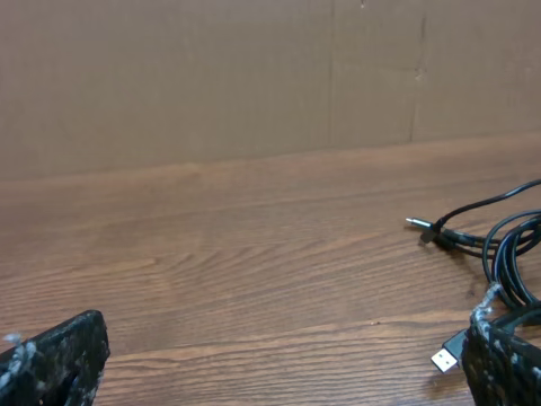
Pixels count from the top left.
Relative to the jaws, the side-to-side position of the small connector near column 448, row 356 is 0.106 m right.
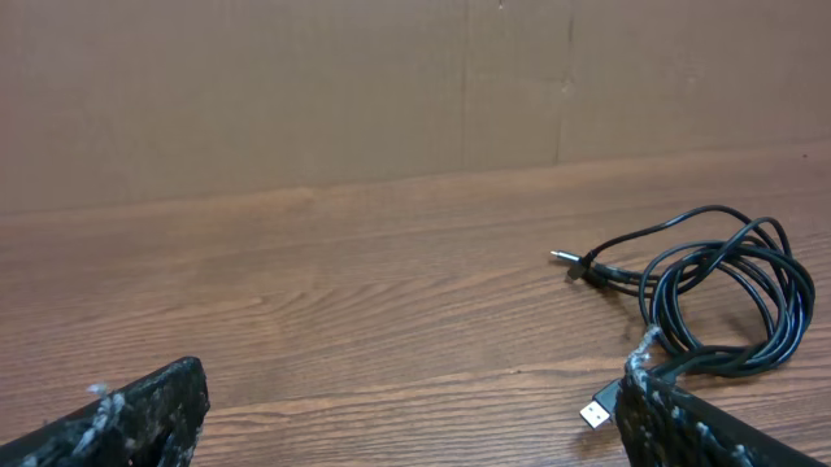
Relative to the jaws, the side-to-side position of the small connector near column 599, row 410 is 0.106 m right.
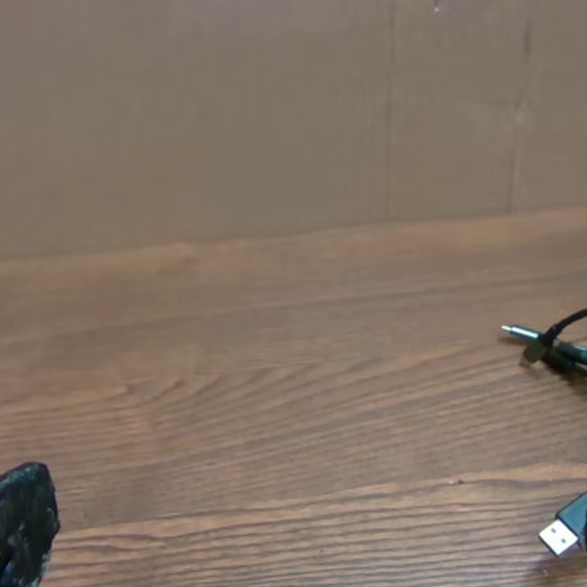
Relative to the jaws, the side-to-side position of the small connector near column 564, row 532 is 0.106 m right.
